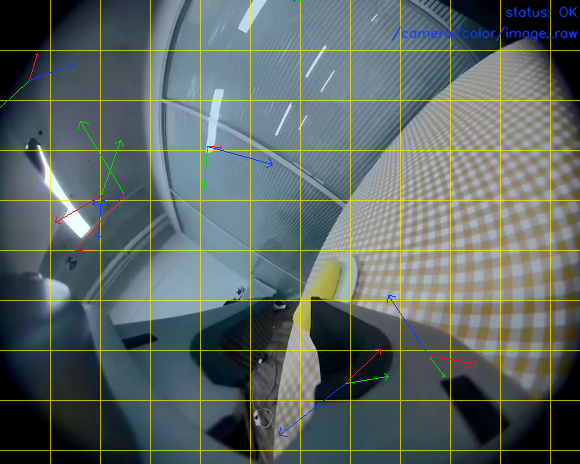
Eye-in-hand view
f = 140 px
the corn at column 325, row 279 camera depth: 26.3 cm
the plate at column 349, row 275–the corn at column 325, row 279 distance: 4.7 cm
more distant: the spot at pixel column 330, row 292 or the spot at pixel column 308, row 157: the spot at pixel column 308, row 157
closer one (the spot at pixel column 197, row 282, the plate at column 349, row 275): the plate at column 349, row 275
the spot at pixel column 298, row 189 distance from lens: 82.8 cm
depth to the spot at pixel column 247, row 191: 98.2 cm
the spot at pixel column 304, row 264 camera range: 134.0 cm
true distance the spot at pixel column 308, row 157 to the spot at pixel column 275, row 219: 54.3 cm
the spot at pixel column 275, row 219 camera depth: 106.9 cm
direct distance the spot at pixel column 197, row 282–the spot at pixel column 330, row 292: 256.9 cm
